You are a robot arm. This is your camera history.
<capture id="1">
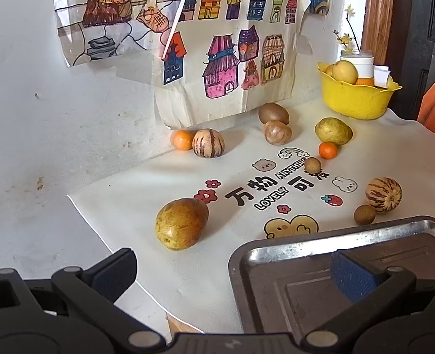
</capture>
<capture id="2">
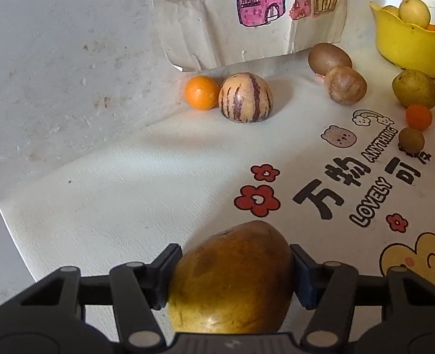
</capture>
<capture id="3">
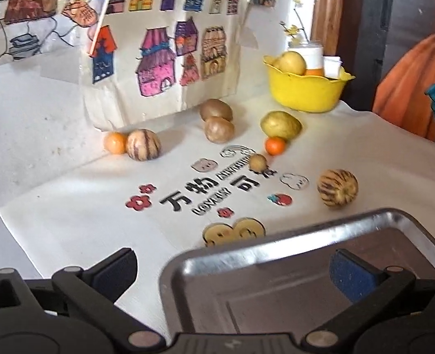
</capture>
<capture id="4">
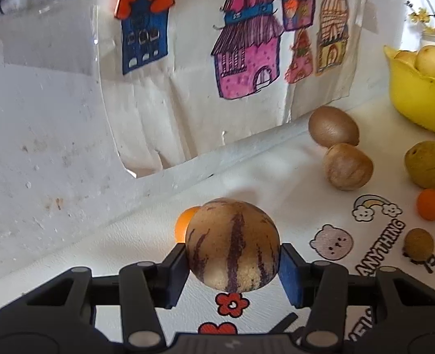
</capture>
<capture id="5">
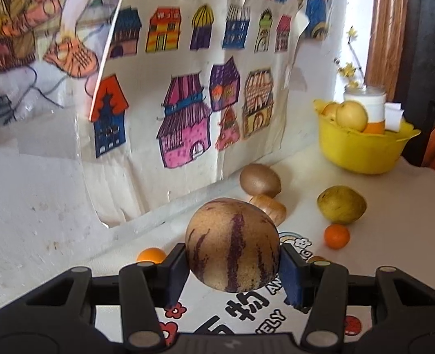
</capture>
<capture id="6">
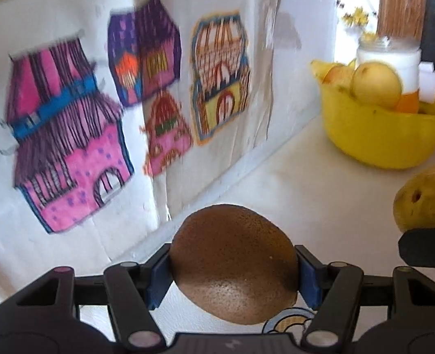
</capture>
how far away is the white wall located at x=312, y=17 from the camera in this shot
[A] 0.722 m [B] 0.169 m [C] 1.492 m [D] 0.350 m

D

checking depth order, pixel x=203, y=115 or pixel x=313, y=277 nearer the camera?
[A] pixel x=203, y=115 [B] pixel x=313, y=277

B

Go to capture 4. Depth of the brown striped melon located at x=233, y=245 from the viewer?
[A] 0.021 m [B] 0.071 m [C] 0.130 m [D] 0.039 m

C

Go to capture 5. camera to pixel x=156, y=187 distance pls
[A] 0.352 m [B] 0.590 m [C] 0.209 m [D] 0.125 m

A

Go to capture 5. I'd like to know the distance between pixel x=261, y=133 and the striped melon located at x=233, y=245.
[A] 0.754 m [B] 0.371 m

B

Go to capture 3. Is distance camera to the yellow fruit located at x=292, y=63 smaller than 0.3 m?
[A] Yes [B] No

B

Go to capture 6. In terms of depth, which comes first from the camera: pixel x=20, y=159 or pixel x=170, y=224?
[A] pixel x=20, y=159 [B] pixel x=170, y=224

A

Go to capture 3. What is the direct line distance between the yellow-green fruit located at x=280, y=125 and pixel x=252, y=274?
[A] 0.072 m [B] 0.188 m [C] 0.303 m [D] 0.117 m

C

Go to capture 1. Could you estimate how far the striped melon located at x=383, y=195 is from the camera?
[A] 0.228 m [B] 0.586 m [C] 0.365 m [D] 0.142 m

C

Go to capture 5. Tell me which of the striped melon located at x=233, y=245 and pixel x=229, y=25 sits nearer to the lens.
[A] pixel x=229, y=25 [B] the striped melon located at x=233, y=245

B

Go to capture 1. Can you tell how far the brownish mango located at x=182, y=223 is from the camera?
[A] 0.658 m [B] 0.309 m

B

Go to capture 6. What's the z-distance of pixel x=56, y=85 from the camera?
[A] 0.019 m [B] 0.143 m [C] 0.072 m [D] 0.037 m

B

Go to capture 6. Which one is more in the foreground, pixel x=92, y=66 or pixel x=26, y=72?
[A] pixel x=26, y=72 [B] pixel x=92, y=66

A

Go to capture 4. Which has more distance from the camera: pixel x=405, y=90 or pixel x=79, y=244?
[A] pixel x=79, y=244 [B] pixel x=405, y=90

B

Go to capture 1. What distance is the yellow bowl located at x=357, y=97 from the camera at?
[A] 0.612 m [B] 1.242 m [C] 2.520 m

A

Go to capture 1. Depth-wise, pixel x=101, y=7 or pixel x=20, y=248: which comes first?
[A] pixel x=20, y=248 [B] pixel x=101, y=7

B

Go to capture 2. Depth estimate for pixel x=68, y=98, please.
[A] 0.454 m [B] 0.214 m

B

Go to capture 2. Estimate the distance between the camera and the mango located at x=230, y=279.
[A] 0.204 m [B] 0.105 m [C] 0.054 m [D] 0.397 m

B

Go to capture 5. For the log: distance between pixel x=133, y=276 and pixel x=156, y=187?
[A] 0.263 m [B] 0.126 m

A

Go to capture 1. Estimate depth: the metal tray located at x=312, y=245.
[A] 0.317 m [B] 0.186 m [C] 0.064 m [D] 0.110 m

A

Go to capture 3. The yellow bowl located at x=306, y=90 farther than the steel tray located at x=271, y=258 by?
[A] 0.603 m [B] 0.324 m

B

